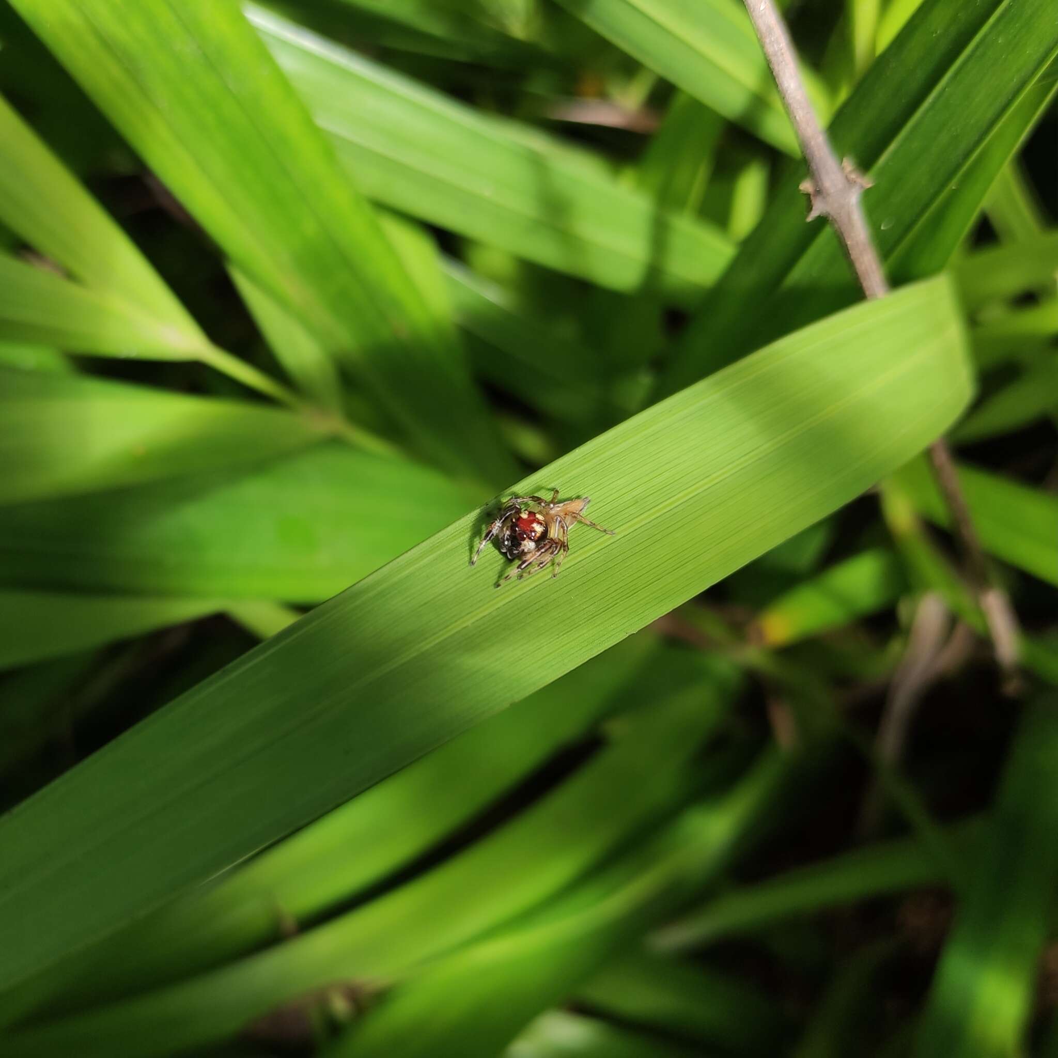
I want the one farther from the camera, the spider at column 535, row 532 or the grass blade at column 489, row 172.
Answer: The farther one is the grass blade.
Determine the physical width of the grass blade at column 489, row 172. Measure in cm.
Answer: 1.2 centimetres, roughly.
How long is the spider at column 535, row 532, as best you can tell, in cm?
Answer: My estimate is 1.0 centimetres.
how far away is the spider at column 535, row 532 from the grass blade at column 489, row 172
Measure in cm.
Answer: approx 4.6 centimetres
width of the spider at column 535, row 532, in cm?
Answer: It's about 0.7 centimetres across.
